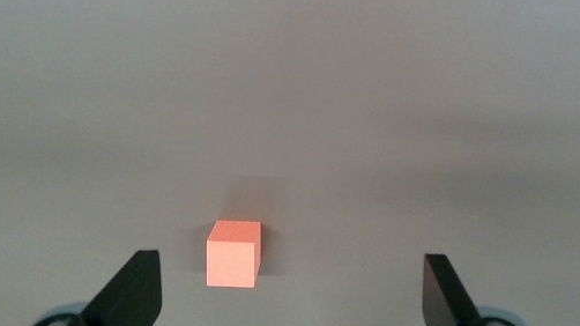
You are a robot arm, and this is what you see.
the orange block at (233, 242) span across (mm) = 67
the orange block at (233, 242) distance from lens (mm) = 562
